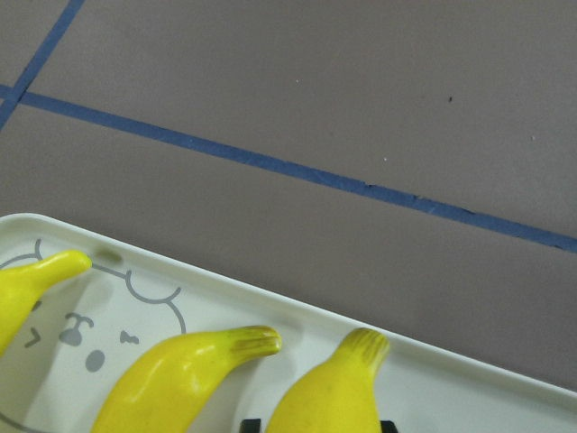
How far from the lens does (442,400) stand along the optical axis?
0.703 feet

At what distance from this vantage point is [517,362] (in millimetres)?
226

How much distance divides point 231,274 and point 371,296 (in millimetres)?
80

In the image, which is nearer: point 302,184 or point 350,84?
point 302,184

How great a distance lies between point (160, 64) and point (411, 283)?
22.0 cm

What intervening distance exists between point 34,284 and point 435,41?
11.96 inches

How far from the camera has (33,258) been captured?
0.758 ft

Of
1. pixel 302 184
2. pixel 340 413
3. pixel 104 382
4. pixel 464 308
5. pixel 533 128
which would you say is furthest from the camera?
pixel 533 128

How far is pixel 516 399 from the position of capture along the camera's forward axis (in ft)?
0.71

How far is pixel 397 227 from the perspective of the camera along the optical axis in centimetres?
25.2

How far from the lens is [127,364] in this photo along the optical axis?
214 millimetres

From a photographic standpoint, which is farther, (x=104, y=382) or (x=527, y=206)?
(x=527, y=206)

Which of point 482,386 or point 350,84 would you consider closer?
point 482,386

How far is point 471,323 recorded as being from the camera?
0.23m

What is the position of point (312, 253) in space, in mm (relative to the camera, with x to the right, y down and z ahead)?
(14, 20, 243)

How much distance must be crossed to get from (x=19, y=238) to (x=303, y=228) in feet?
0.53

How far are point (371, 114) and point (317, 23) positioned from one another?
0.09m

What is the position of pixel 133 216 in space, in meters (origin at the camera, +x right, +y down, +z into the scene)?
(-0.091, -0.001, 0.246)

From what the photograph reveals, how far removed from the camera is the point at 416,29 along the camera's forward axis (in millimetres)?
314

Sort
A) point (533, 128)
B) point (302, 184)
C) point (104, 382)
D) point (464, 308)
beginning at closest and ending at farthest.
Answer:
point (104, 382) → point (464, 308) → point (302, 184) → point (533, 128)

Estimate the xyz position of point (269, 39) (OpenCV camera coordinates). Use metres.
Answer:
(-0.014, -0.130, 0.302)

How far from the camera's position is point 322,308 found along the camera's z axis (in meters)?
0.22

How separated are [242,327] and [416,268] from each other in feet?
0.35
